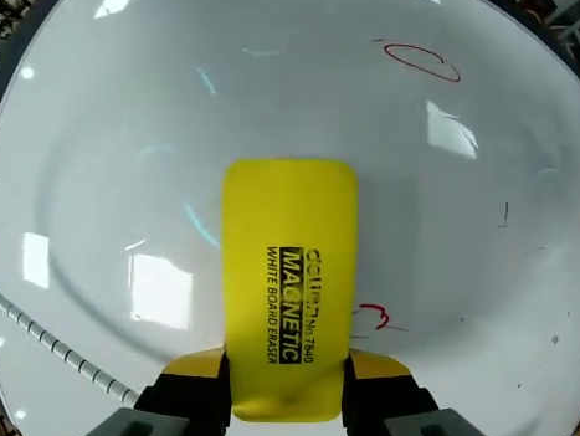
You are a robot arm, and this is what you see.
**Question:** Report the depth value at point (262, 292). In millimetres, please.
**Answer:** 83mm

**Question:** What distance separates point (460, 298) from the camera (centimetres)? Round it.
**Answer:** 12cm

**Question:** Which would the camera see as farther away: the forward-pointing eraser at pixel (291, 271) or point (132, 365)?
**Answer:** point (132, 365)

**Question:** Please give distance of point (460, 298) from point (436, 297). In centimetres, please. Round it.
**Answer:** 2cm

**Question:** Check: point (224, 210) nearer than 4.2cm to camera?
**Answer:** no

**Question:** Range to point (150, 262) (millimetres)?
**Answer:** 117mm

